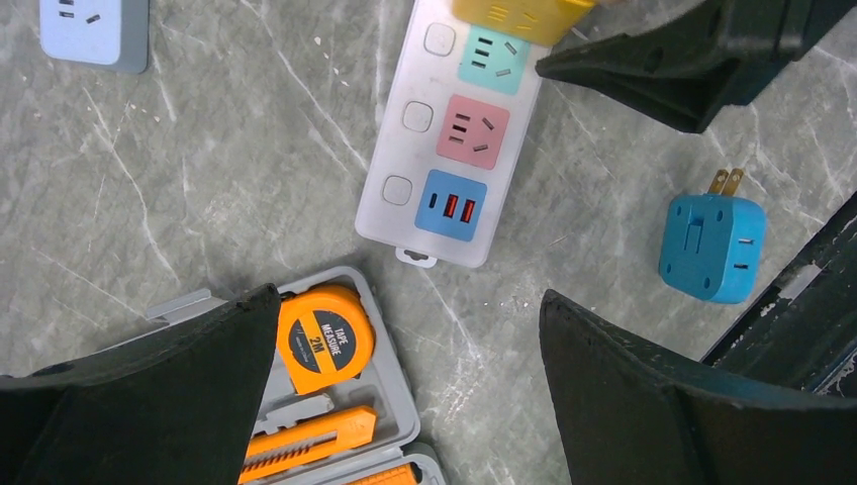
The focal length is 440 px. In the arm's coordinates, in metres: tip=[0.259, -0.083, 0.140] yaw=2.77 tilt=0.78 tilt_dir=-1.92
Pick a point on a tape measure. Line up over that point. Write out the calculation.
Tape measure: pixel (325, 335)
Spot straight below the gripper: (420, 257)
Gap right in the image ≈ -0.055 m
Gap up in the image ≈ -0.048 m
Image right, in the arm's axes = (cos(yaw), sin(yaw)) = (cos(2.77), sin(2.77)) = (-0.932, 0.363)
Image up, in the arm's axes = (-sin(yaw), cos(yaw)) = (-0.363, -0.932)
Move = gap right × image right + gap up × image up = -0.055 × (-0.932, 0.363) + (-0.048) × (-0.363, -0.932) = (0.069, 0.025) m
Goal = tip + move = (0.259, -0.083) + (0.069, 0.025) = (0.328, -0.058) m
Distance to move = √(0.069² + 0.025²) = 0.073 m
Lined up already (within 0.02 m)? 0.073 ≥ 0.02, so no
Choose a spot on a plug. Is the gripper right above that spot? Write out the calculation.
Plug: pixel (716, 221)
Spot straight below the gripper: (420, 257)
Gap right in the image ≈ 0.156 m
Gap up in the image ≈ 0.024 m
Image right, in the arm's axes = (cos(yaw), sin(yaw)) = (cos(2.77), sin(2.77)) = (-0.932, 0.363)
Image up, in the arm's axes = (-sin(yaw), cos(yaw)) = (-0.363, -0.932)
Move = gap right × image right + gap up × image up = 0.156 × (-0.932, 0.363) + 0.024 × (-0.363, -0.932) = (-0.154, 0.034) m
Goal = tip + move = (0.259, -0.083) + (-0.154, 0.034) = (0.105, -0.049) m
Distance to move = √((-0.154)² + 0.034²) = 0.158 m
Lined up (within 0.02 m)? 0.158 ≥ 0.02, so no
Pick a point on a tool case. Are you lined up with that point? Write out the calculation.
Tool case: pixel (376, 389)
Spot straight below the gripper: (420, 257)
Gap right in the image ≈ -0.028 m
Gap up in the image ≈ -0.089 m
Image right, in the arm's axes = (cos(yaw), sin(yaw)) = (cos(2.77), sin(2.77)) = (-0.932, 0.363)
Image up, in the arm's axes = (-sin(yaw), cos(yaw)) = (-0.363, -0.932)
Move = gap right × image right + gap up × image up = -0.028 × (-0.932, 0.363) + (-0.089) × (-0.363, -0.932) = (0.058, 0.073) m
Goal = tip + move = (0.259, -0.083) + (0.058, 0.073) = (0.317, -0.010) m
Distance to move = √(0.058² + 0.073²) = 0.093 m
Lined up (within 0.02 m)? 0.093 ≥ 0.02, so no
